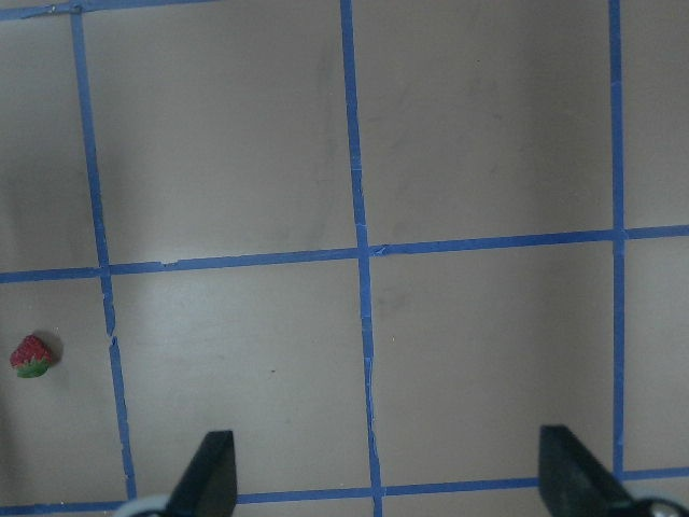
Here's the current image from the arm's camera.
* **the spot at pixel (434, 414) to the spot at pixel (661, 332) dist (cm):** 22.8
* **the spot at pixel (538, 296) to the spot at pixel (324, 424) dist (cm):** 23.8
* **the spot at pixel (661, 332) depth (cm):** 47.1
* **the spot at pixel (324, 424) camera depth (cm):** 48.6
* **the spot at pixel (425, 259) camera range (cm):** 46.6
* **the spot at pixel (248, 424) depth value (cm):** 48.7
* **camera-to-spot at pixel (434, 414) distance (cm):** 48.4
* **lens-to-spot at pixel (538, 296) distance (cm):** 46.9
